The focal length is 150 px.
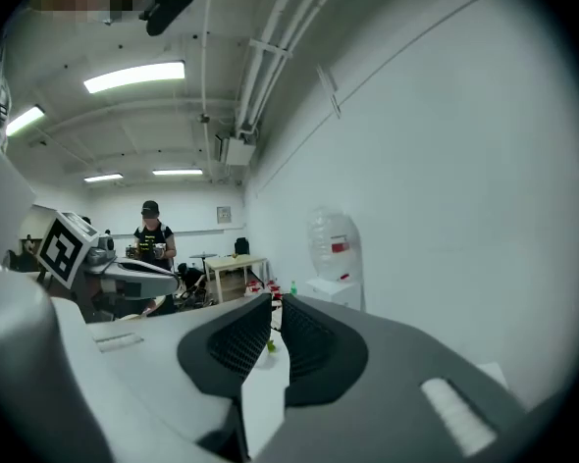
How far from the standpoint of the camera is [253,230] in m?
3.86

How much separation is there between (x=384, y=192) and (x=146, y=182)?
5878 mm

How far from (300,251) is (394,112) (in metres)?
1.50

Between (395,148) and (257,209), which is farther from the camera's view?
(257,209)

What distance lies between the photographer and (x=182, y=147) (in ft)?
8.99

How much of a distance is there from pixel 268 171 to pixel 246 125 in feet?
2.85

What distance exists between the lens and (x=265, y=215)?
282.9 centimetres

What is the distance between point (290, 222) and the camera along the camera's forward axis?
1.88 meters

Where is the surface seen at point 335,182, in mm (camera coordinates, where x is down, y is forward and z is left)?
(-382, 1123, -365)

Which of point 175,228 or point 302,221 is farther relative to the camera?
point 175,228

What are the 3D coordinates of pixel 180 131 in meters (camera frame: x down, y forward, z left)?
(-2.048, 2.230, 2.241)

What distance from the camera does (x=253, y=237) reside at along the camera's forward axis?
393.0cm

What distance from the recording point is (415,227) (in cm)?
63.4

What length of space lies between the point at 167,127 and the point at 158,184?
2465 mm

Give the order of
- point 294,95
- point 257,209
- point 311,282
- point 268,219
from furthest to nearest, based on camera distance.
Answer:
point 257,209 → point 268,219 → point 294,95 → point 311,282

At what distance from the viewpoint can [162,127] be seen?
1.93 metres

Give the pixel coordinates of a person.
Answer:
(153, 238)

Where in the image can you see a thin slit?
[275,302]

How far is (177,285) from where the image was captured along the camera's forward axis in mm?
183
